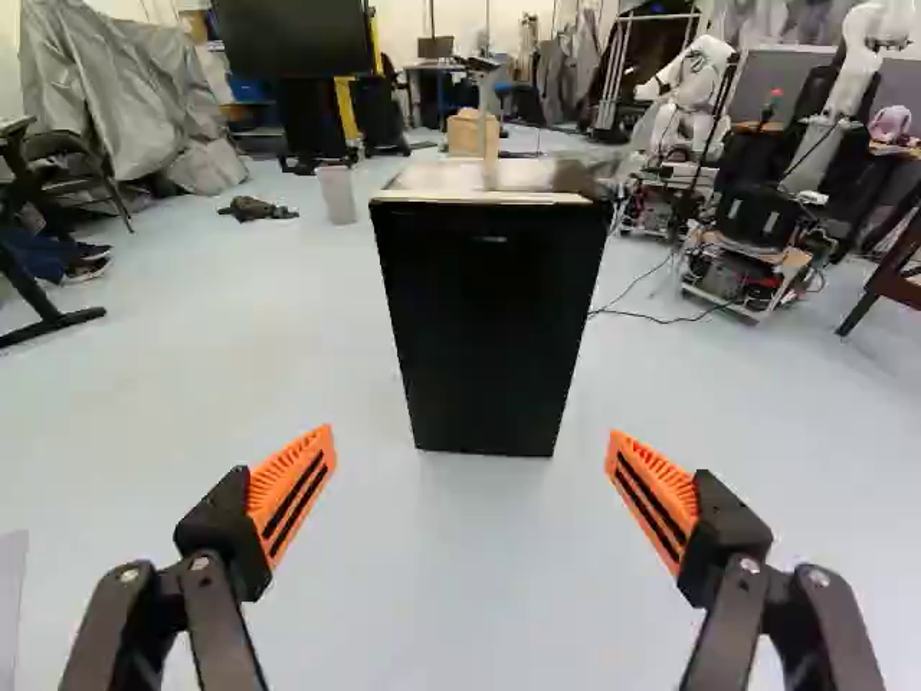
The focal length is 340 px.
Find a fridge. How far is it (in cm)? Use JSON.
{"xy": [497, 360], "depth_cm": 86.7}
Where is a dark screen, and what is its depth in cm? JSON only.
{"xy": [287, 36], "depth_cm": 321.1}
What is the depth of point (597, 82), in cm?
528.8
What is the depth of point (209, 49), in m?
3.989
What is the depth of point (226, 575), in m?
0.101
